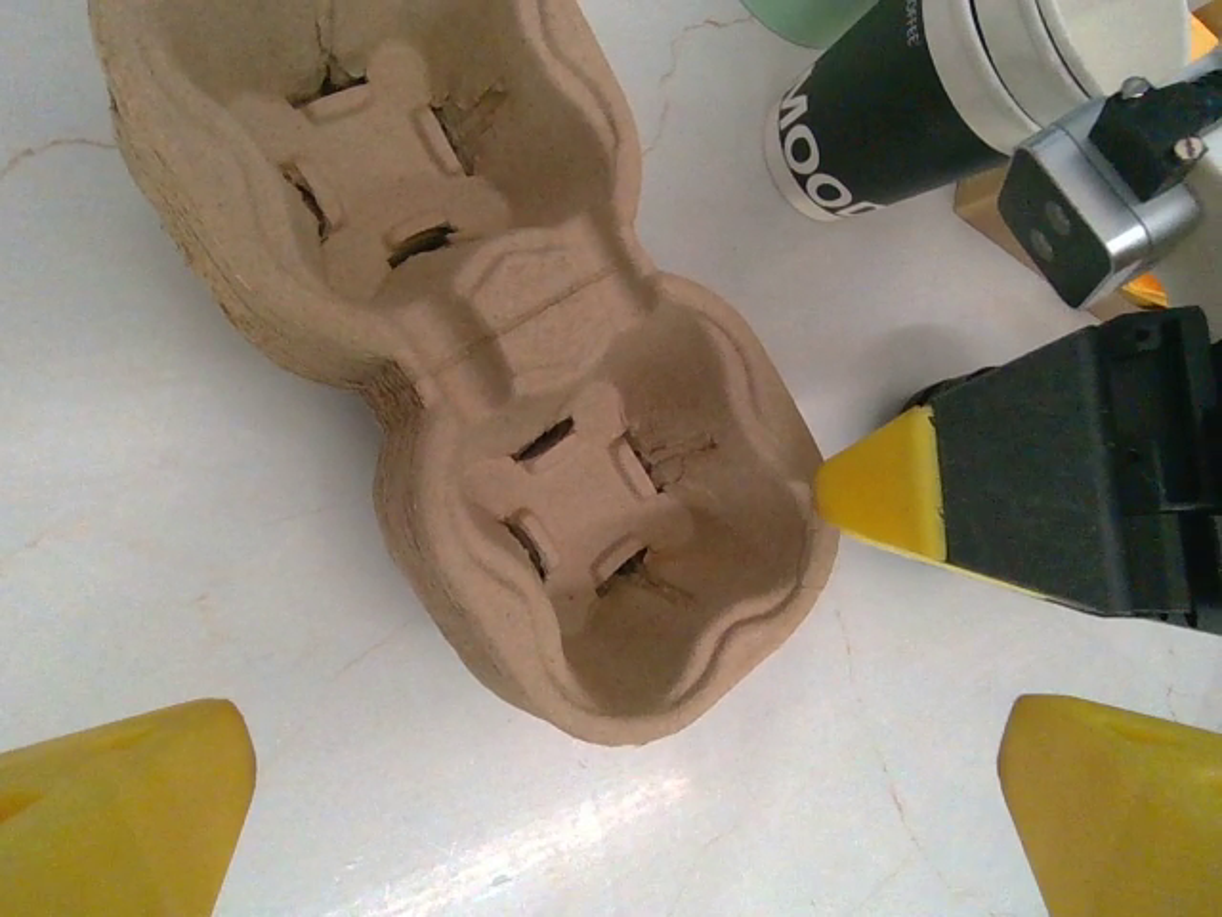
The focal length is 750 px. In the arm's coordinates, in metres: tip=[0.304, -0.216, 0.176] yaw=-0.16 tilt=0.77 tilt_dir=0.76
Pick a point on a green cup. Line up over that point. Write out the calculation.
Green cup: pixel (816, 29)
Where the gripper would land: (362, 638)
Error right in the picture ~ 0.185 m
Error up in the picture ~ 0.259 m
Picture right, in the arm's axes = (cos(yaw), sin(yaw)) = (cos(-0.16), sin(-0.16)) = (0.987, -0.159)
Picture up, in the arm's axes = (-sin(yaw), cos(yaw)) = (0.159, 0.987)
Move = error right * picture right + error up * picture up = 0.185 * (0.987, -0.159) + 0.259 * (0.159, 0.987) = (0.224, 0.226) m
New position = tip + move = (0.304, -0.216) + (0.224, 0.226) = (0.528, 0.010) m
Distance to move = sqrt(0.224**2 + 0.226**2) = 0.318 m
Lined up to begin with (within 0.02 m)? 0.318 >= 0.02, so no
